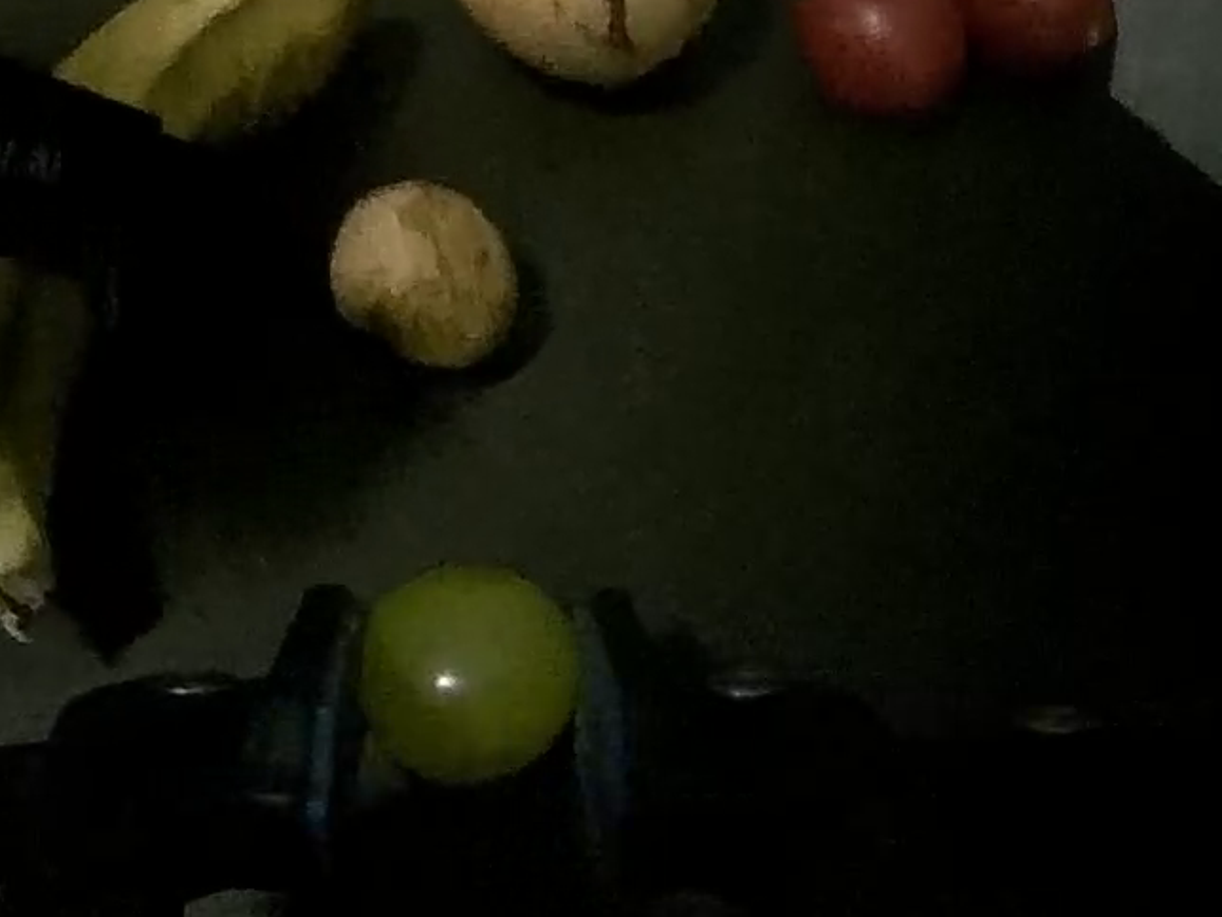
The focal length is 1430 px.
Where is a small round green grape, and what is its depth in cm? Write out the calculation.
Pixel: (471, 673)
Opposite edges: (471, 566), (471, 786)
Apparent size = 786 - 566 = 220 px
Actual size ≈ 2.2 cm
Distance from the camera = focal length · actual size / apparent size = 1430 · 2.2 / 220 = 14.3 cm
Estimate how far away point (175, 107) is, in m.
0.223
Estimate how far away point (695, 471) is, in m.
0.212
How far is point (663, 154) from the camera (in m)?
0.256
